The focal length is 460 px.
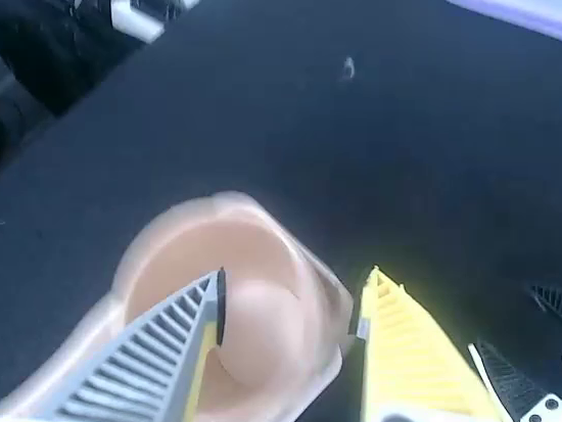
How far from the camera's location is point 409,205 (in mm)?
368

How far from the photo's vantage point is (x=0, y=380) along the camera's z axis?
0.362m

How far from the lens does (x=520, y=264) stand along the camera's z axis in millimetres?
338

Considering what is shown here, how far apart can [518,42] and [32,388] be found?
19.57 inches

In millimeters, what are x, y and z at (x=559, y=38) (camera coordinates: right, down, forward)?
(243, -151, 411)

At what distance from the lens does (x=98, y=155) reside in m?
0.436

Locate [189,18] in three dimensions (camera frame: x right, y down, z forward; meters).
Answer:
(-0.097, -0.204, 0.490)

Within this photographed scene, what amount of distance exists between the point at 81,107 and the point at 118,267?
18.2cm

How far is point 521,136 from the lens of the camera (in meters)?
0.379

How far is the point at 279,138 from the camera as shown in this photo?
41.3cm

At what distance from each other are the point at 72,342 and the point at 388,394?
1.124 ft

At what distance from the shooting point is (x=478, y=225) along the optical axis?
1.160ft

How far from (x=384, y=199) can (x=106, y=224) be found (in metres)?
0.238

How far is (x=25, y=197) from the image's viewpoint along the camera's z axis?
43.0cm

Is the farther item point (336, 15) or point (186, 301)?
point (336, 15)

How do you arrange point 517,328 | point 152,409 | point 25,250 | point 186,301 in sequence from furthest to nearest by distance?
point 25,250
point 517,328
point 186,301
point 152,409

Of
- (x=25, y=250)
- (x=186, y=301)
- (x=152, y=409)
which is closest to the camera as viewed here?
(x=152, y=409)

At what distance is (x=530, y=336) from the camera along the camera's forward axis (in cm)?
31.9

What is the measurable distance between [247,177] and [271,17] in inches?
7.21

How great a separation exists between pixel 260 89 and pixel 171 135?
0.310 ft

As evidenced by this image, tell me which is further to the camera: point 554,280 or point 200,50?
point 200,50

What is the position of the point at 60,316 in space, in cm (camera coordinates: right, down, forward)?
(-17.9, 8.6, 37.6)
